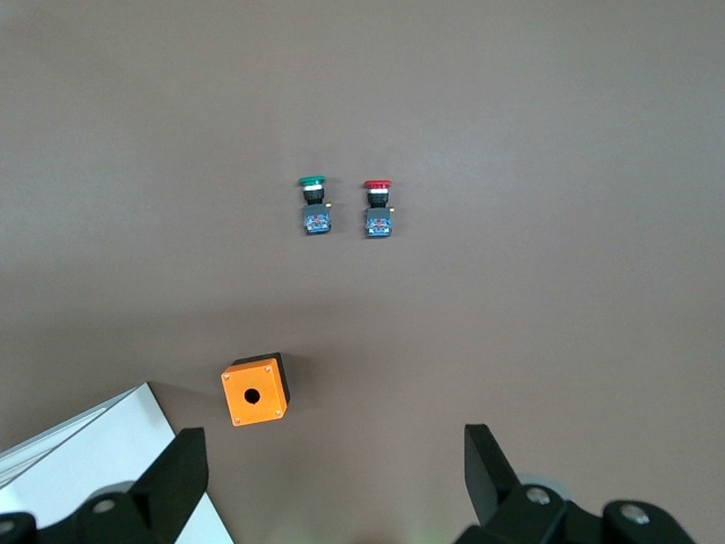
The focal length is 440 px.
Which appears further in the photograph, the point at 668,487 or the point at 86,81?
the point at 668,487

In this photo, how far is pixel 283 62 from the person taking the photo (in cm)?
61.2

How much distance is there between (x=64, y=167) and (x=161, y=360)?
1.045 ft

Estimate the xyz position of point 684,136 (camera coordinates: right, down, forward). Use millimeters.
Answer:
(452, -194, 614)

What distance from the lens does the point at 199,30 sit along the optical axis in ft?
2.00

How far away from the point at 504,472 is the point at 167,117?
26.07 inches

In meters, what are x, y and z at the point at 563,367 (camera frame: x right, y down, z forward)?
(0.299, 0.142, 0.657)

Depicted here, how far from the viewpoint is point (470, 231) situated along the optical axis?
0.64 metres

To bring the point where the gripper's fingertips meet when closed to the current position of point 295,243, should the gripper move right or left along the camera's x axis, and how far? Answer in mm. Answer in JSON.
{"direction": "left", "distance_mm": 92}

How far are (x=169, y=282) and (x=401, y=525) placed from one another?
1.717 feet

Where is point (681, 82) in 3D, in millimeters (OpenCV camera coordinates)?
(441, -267, 605)

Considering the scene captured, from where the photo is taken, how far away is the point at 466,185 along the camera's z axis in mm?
628

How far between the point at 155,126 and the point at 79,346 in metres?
0.35

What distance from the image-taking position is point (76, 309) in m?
0.66

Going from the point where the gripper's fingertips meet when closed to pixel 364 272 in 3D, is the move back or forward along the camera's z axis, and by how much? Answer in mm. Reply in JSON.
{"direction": "forward", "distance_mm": 482}

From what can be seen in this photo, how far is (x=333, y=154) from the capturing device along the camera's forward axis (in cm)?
62.6

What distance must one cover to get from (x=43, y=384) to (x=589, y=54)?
0.94m

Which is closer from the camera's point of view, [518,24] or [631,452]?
[518,24]

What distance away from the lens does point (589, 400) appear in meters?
0.66

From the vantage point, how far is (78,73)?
620 mm

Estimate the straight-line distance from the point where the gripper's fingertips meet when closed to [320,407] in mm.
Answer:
531

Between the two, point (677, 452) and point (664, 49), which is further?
point (677, 452)

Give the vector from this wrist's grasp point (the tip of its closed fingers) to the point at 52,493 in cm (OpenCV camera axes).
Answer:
(-29.9, 15.8, 26.7)

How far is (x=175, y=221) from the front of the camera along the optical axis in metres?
0.64

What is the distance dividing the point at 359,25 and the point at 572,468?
0.73 meters
